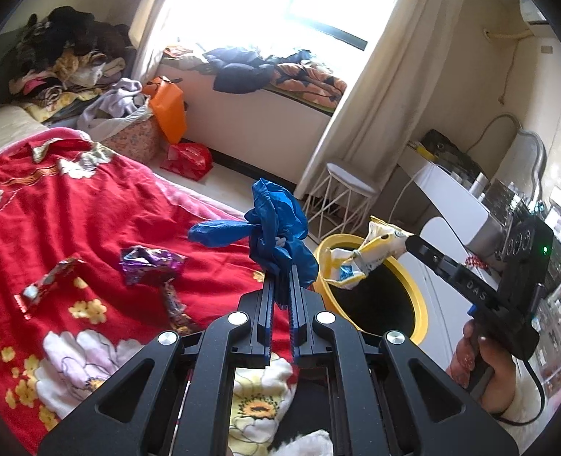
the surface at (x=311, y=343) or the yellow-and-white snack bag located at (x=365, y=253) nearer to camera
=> surface at (x=311, y=343)
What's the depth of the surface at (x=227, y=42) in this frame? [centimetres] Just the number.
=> 131.4
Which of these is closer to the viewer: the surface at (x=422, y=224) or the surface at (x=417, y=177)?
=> surface at (x=417, y=177)
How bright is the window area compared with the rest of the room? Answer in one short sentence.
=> The window area is much brighter and looks washed out.
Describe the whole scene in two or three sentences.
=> A cluttered room is seen from above, with a patterned bedcover on the left and piles of clothes near the window. Several crumpled items lie on the bedcover, and a black robotic gripper reaches in from the bottom. On the right, a hand holds another black device near a bin.
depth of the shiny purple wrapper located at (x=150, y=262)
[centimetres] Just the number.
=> 20.9
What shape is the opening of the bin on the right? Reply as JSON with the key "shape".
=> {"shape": "round"}
